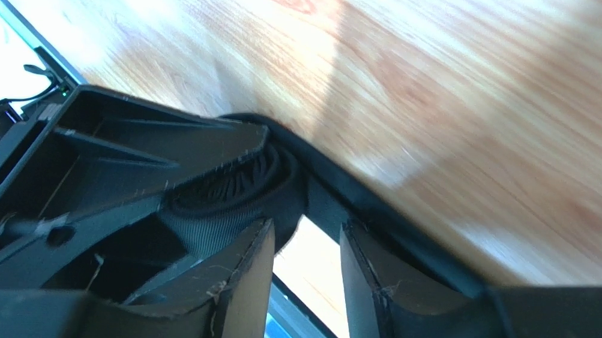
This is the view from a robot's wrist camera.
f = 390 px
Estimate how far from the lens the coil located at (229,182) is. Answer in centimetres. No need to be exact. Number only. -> 14
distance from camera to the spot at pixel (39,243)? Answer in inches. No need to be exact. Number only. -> 5
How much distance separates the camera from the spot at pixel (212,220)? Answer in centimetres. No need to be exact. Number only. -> 14
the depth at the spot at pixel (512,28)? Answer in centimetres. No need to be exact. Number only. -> 7
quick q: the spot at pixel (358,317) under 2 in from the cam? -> no
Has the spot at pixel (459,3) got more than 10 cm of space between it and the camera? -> no
